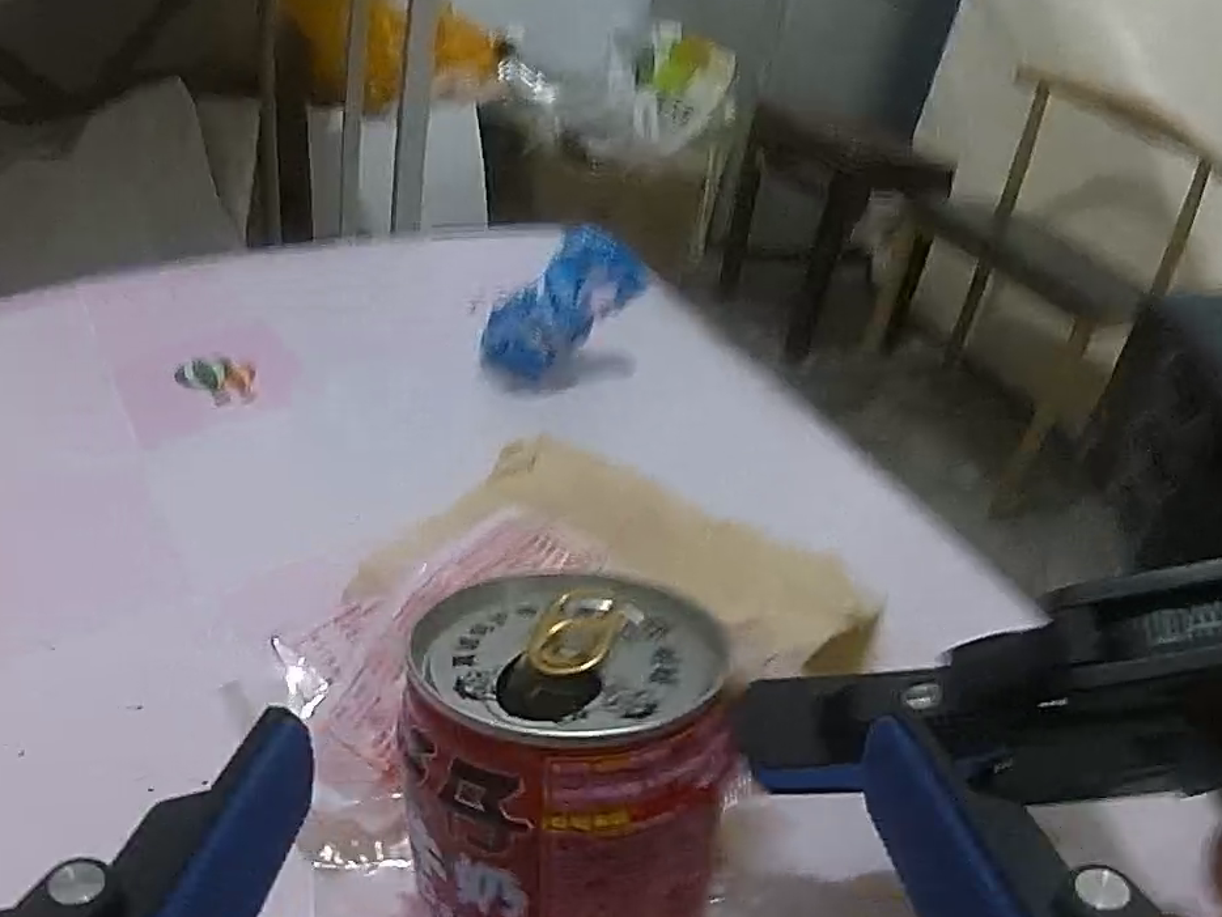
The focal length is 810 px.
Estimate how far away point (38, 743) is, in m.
0.20
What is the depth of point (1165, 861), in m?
0.21
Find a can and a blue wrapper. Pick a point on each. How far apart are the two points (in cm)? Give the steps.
Can: pixel (509, 665), depth ≈ 13.7 cm
Blue wrapper: pixel (589, 275), depth ≈ 38.7 cm
Difference in the image plane ≈ 14.6 cm
Depth difference = 38.7 − 13.7 = 25.0 cm
Total distance = √(difference in the image plane² + depth difference²) = √(14.6² + 25.0²) = 29.0 cm
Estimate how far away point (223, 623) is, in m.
0.26
